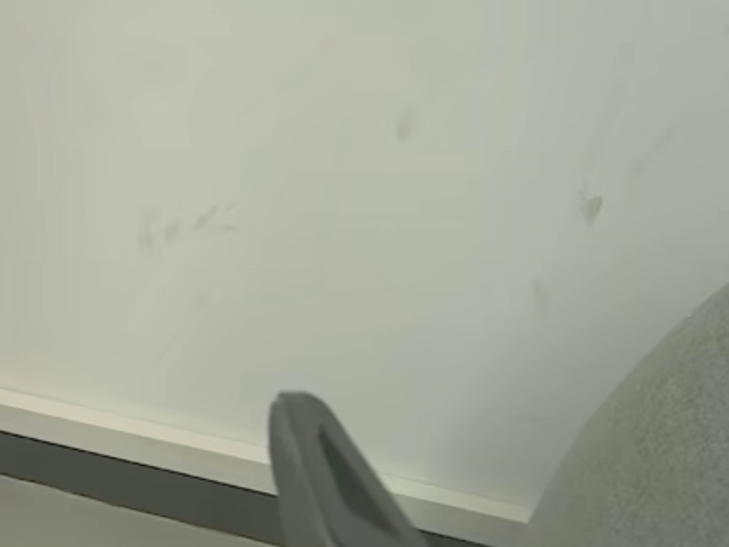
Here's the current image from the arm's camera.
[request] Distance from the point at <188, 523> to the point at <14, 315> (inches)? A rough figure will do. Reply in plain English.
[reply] The vector from the point at <14, 315> to the point at <188, 523> has a length of 7 in.
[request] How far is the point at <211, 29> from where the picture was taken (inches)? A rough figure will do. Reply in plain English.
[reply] The point at <211, 29> sits 16 in from the camera.
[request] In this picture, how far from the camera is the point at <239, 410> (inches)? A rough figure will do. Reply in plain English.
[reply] The distance between the camera and the point at <239, 410> comes out to 20 in.
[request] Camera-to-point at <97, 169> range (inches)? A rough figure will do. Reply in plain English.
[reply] The scene depth at the point at <97, 169> is 17 in.
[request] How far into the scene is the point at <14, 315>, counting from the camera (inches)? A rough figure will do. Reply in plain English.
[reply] Relative to the camera, the point at <14, 315> sits at a depth of 19 in.
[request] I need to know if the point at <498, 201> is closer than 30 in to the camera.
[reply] yes
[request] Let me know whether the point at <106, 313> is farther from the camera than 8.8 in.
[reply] yes
